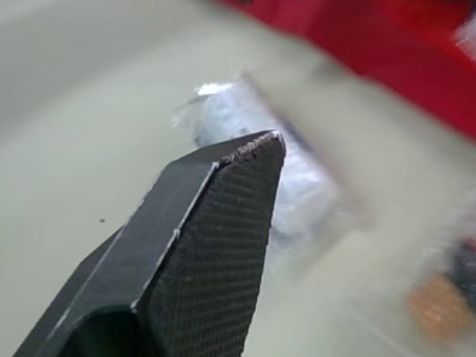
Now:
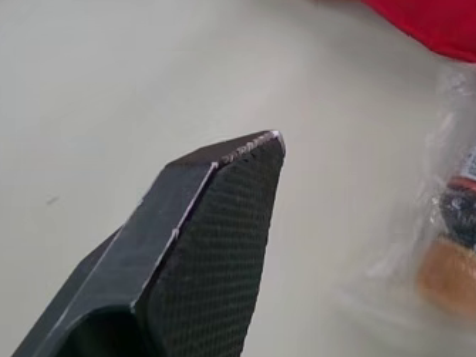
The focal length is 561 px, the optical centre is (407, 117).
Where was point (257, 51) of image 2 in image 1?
[324, 124]
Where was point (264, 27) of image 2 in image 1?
[333, 104]
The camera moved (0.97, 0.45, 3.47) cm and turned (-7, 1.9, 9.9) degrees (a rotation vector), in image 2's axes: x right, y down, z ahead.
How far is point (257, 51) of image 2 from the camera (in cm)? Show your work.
Same point in image 1: (324, 124)
Lens distortion: small
With the camera's turn undone = (324, 124) rotated by (7, -1.9, -9.9) degrees = (301, 71)
Parallax in x = 301 - 257 = 44 px
Pixels from centre = 301 - 407 = -106 px
Depth = (focal length * move right - pixels from centre * move ahead) / parallax = (561 * 0.97 - (-106) * 3.47) / 44 = (544.17 - (-367.82)) / 44 = 911.99 / 44 = 20.7 cm
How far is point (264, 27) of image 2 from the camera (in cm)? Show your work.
Same point in image 1: (333, 104)
Lens distortion: small
With the camera's turn undone = (333, 104) rotated by (7, -1.9, -9.9) degrees = (306, 50)
Parallax in x = 306 - 264 = 42 px
Pixels from centre = 306 - 407 = -101 px
Depth = (focal length * move right - pixels from centre * move ahead) / parallax = (561 * 0.97 - (-101) * 3.47) / 42 = (544.17 - (-350.47)) / 42 = 894.64 / 42 = 21.3 cm
